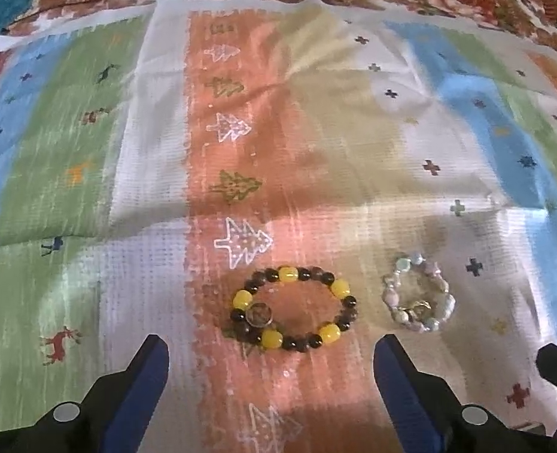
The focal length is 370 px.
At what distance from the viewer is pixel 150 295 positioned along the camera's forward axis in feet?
0.800

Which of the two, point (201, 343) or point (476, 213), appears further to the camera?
point (476, 213)

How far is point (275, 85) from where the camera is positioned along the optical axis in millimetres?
388

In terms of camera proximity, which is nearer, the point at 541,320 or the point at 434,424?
the point at 434,424

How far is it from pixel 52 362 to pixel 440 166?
1.243ft

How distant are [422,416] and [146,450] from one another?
7.19 inches

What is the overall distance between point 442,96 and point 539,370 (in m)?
0.373

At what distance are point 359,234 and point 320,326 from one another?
82 millimetres

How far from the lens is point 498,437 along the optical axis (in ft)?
0.200

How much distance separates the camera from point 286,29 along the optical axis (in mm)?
459

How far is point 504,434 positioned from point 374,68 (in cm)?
44.6

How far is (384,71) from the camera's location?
1.399ft

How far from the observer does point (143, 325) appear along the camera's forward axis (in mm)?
231

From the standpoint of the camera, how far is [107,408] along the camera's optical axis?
0.238 ft

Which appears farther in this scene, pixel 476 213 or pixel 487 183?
pixel 487 183

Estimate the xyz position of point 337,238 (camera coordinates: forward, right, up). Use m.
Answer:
(0.286, 0.046, -0.009)

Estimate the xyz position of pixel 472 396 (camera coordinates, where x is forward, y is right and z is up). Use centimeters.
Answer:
(22.5, 14.5, -12.4)

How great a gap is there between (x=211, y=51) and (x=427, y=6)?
483 mm

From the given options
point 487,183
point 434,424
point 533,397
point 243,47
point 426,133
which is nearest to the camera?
point 434,424

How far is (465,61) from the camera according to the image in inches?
19.12

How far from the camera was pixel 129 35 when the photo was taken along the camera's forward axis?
43.2 cm

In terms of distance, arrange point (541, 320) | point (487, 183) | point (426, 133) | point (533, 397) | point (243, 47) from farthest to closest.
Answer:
point (243, 47) → point (426, 133) → point (487, 183) → point (541, 320) → point (533, 397)

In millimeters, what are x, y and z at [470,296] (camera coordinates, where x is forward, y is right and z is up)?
(269, 158, -55)
